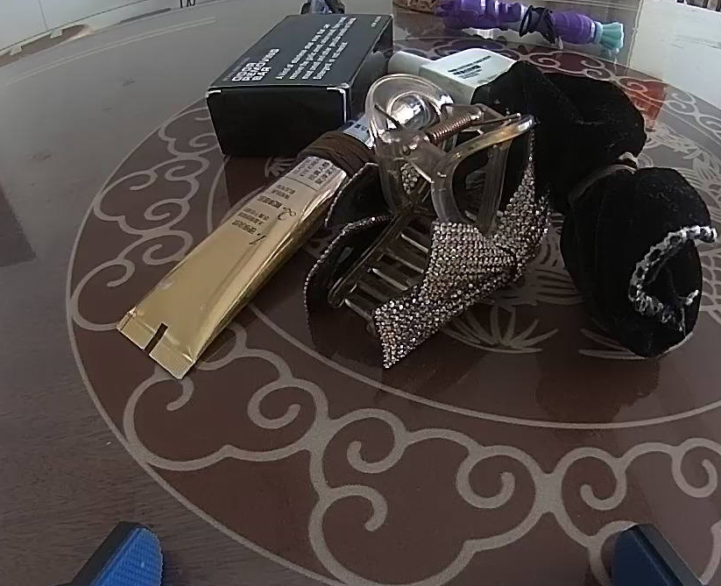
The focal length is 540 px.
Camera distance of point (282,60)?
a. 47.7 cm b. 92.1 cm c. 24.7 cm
c

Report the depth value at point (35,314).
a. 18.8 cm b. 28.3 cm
a

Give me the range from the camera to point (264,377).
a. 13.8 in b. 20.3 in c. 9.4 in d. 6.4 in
d

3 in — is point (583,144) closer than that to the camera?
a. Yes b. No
b

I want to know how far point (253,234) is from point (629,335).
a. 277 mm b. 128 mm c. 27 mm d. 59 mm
b

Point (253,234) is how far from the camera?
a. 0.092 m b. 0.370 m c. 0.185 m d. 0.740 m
c

